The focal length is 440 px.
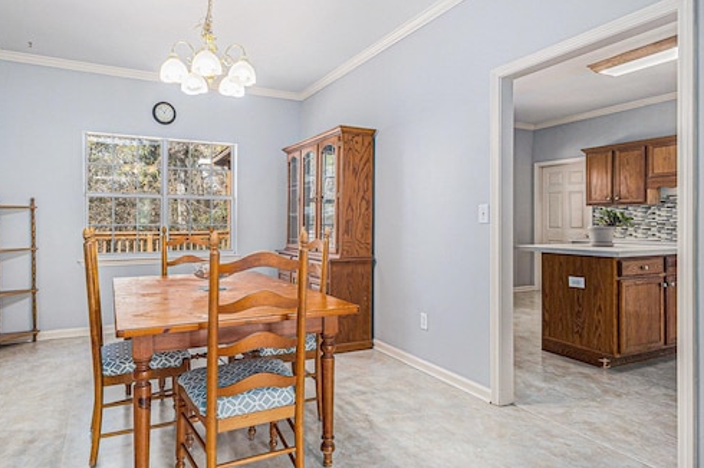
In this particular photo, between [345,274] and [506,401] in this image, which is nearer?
[506,401]

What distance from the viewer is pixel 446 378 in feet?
10.5

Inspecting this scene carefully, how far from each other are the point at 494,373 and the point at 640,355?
166 cm

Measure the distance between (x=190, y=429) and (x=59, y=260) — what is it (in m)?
3.09

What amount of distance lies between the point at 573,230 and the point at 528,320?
214 cm

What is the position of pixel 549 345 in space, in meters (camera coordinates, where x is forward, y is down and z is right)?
(4.02, 0.97, 1.69)

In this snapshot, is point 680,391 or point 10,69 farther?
point 10,69

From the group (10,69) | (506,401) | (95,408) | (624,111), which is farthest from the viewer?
(624,111)

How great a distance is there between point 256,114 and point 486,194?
10.3 feet

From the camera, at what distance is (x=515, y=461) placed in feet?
7.05

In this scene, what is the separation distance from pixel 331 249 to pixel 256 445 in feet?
6.56

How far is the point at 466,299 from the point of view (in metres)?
3.06

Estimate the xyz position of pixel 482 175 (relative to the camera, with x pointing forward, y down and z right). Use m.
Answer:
(2.93, -0.37, 0.82)

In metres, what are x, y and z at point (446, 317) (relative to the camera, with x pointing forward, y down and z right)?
(3.23, 0.60, 0.65)

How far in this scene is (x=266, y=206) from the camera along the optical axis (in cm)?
512

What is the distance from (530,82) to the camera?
4.73m

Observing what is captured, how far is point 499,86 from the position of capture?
9.14ft

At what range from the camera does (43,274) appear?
3.97m

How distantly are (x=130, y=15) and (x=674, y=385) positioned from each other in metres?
4.71

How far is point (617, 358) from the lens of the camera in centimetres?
356

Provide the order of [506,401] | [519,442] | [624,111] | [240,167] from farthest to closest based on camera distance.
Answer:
[624,111] → [240,167] → [506,401] → [519,442]

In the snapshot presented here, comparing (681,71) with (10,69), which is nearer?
(681,71)

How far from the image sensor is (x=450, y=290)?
3.20 m
